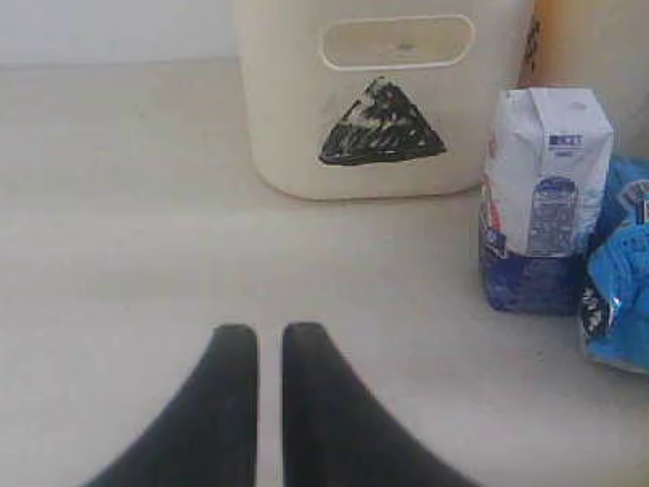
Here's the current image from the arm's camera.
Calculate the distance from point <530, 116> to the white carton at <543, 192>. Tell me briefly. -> Somewhere around 3.3 cm.
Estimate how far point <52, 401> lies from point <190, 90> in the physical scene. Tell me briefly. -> approx 33.2 cm
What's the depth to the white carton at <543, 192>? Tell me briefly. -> Around 34.8 cm.
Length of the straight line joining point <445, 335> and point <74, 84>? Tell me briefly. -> 40.1 cm or so.
